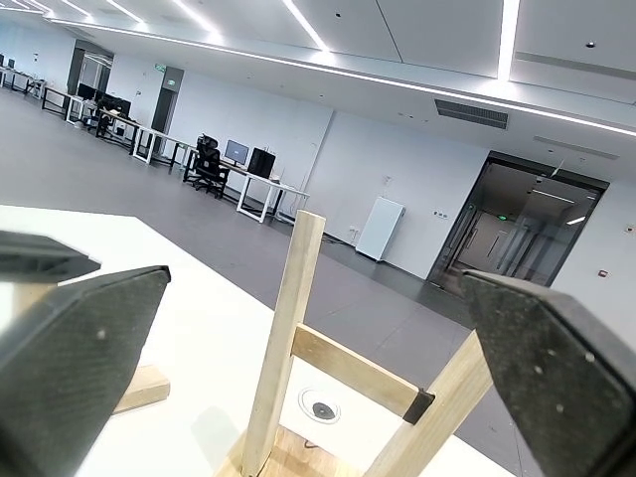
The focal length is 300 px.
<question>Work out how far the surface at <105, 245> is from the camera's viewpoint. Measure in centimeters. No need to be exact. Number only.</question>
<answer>59</answer>
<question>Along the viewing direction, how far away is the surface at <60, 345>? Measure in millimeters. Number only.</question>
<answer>49</answer>
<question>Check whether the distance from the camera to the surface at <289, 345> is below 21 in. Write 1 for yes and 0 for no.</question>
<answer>1</answer>
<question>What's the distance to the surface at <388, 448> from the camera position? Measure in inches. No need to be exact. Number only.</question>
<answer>10</answer>
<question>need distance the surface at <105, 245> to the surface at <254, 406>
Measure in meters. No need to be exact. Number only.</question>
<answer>0.52</answer>
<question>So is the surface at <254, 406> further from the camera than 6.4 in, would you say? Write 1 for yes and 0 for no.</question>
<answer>1</answer>
